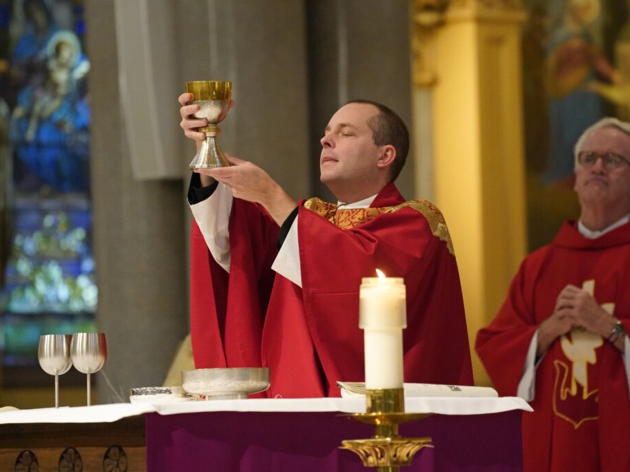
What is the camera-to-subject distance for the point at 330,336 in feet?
25.2

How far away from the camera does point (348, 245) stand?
765 cm

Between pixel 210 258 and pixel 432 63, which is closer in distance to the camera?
pixel 210 258

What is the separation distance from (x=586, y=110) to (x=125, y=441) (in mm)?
12438

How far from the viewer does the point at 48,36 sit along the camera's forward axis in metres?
26.1

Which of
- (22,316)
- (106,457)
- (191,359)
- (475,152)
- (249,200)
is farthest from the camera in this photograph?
(22,316)

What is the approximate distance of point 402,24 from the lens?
14.0 m

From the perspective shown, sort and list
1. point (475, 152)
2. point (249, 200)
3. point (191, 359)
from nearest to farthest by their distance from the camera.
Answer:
1. point (249, 200)
2. point (191, 359)
3. point (475, 152)

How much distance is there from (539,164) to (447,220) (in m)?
1.16

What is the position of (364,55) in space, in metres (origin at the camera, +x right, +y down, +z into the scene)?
(0.28, -1.00, 13.83)

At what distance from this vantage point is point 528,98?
1799 centimetres

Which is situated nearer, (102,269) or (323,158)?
(323,158)

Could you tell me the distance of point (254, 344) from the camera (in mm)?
8227

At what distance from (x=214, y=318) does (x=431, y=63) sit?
949 cm

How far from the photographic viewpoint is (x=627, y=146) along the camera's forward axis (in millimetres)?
12440

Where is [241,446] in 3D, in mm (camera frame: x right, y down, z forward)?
(-173, 492, 5860)

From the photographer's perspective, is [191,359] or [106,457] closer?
[106,457]

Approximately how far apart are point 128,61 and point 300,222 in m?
6.43

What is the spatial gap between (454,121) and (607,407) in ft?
20.8

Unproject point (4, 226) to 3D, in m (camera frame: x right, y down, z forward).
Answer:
(-3.12, -0.10, 25.18)

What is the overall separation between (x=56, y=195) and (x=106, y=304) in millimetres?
11763

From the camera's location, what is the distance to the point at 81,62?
26.5m

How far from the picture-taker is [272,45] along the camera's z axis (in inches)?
519
